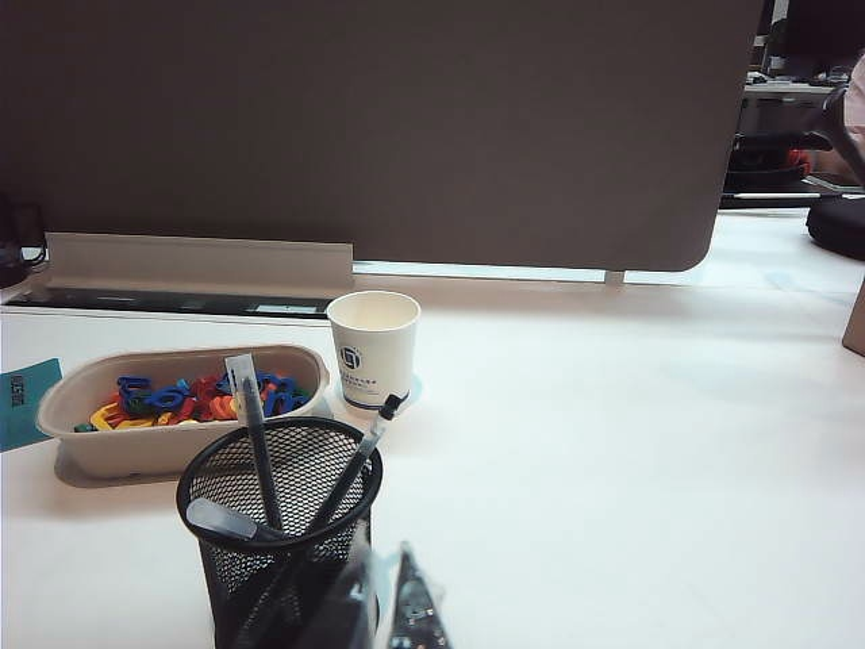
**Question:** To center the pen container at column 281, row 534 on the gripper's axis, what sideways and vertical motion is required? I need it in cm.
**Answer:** The alignment correction needed for the pen container at column 281, row 534 in the gripper's own frame is 6.3 centimetres to the left and 13.8 centimetres down.

